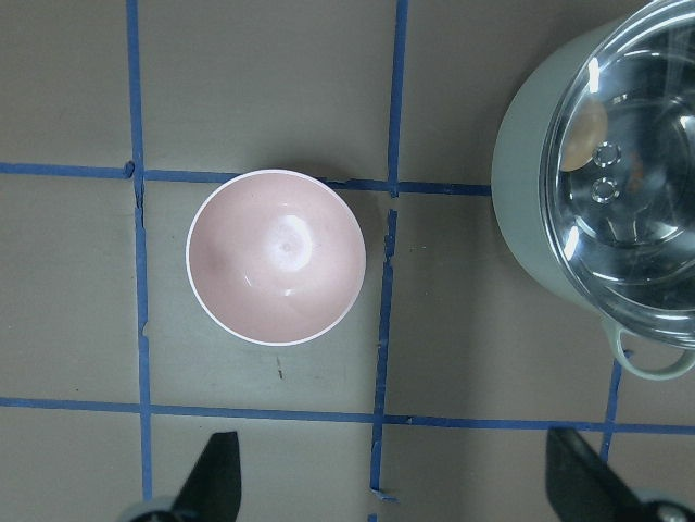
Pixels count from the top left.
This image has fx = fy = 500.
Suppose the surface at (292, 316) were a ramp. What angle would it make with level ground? About 65 deg
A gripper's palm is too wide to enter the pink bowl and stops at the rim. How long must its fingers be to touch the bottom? About 0.060 m
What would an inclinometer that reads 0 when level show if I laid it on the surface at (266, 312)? About 65 deg
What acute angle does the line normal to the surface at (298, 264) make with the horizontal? About 86 deg
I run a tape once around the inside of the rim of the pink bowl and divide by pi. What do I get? About 0.139 m
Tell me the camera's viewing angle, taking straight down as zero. About 11 deg
